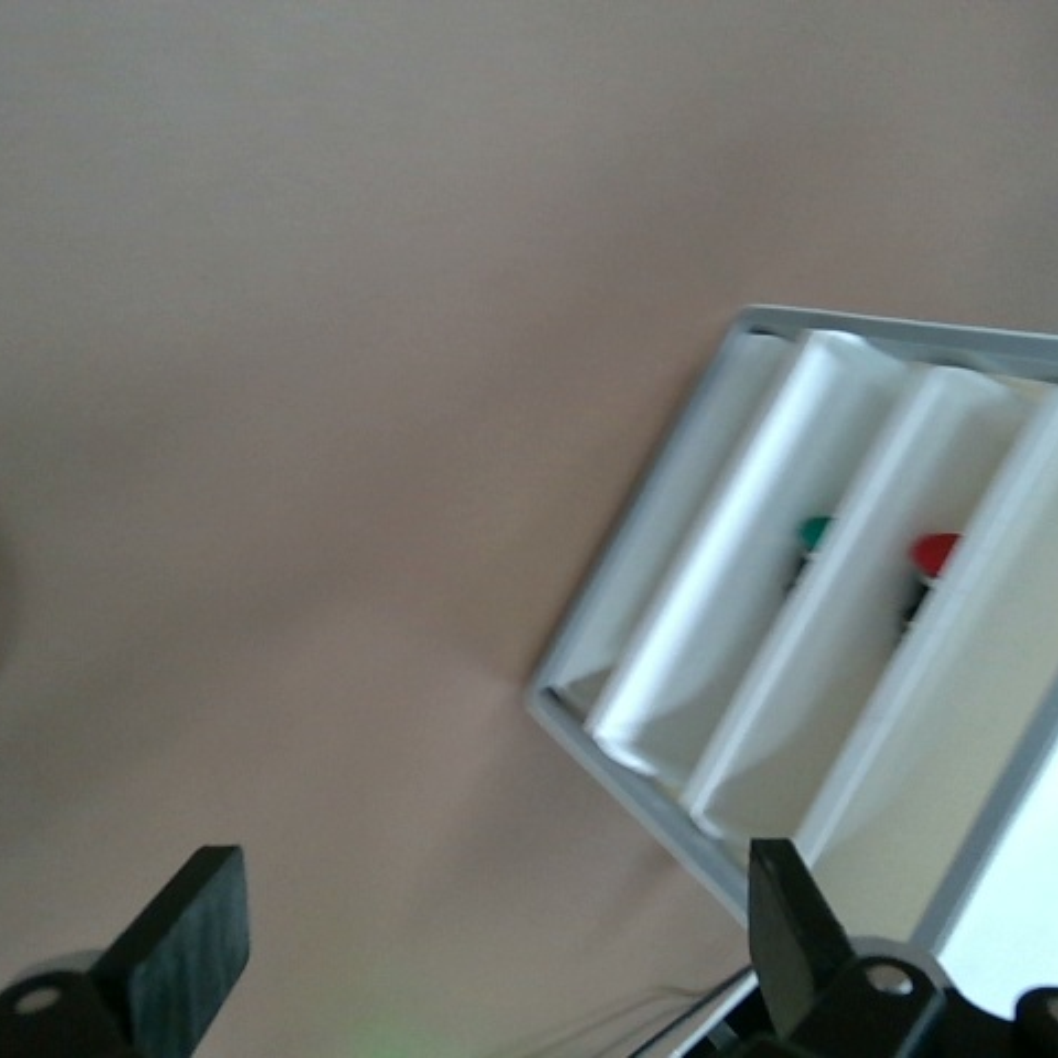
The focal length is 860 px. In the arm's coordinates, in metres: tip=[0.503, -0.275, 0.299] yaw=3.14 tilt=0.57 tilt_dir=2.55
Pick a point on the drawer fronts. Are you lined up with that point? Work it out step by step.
Drawer fronts: pixel (836, 607)
Spot straight below the gripper: (236, 461)
Gap right in the image: about 0.247 m
Gap up in the image: about -0.076 m
Image right, in the arm's axes = (cos(yaw), sin(yaw)) = (cos(3.14), sin(3.14)) = (-1.000, 0.002)
Image up, in the arm's axes = (-sin(yaw), cos(yaw)) = (-0.002, -1.000)
Move = gap right * image right + gap up * image up = 0.247 * (-1.000, 0.002) + (-0.076) * (-0.002, -1.000) = (-0.247, 0.076) m
New position = tip + move = (0.503, -0.275) + (-0.247, 0.076) = (0.256, -0.199) m
Length of the move = sqrt((-0.247)^2 + 0.076^2) = 0.258 m
Lined up (within 0.02 m)? 0.258 >= 0.02, so no
